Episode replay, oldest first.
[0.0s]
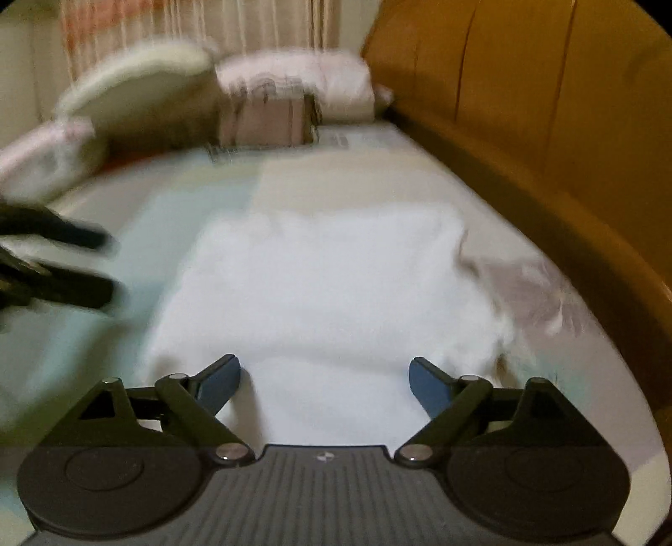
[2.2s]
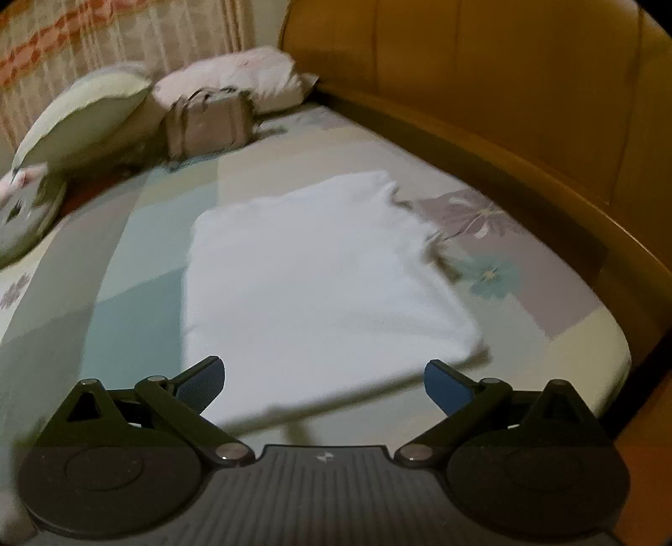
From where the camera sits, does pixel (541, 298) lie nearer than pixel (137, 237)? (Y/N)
Y.
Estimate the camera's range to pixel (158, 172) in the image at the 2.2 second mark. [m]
0.597
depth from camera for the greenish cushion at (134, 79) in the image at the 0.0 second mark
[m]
0.464
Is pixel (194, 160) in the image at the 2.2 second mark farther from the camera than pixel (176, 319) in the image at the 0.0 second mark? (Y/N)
Y.
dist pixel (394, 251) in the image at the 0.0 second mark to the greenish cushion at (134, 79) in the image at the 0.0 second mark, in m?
0.665
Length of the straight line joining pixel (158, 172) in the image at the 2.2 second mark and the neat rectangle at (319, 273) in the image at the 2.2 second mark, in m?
0.570
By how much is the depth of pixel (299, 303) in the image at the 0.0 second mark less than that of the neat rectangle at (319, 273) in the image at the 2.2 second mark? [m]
0.044
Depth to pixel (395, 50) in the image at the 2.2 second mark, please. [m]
0.428
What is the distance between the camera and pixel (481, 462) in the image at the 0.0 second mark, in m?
0.051
